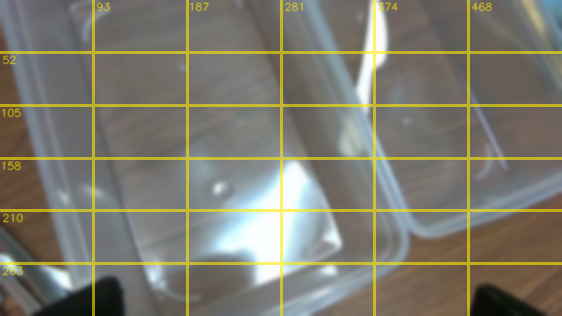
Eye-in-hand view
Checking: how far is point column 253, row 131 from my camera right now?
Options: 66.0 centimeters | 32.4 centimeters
32.4 centimeters
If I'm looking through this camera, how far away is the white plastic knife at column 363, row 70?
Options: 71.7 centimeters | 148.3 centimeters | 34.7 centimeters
34.7 centimeters
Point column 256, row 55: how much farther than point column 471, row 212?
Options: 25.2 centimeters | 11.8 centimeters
11.8 centimeters
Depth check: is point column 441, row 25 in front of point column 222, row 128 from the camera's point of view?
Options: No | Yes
No
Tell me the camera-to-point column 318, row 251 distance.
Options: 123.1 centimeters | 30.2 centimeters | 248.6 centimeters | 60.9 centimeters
30.2 centimeters
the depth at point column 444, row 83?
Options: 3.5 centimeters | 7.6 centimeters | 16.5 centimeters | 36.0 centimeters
36.0 centimeters
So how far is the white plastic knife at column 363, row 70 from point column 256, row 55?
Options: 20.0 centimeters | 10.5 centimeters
10.5 centimeters
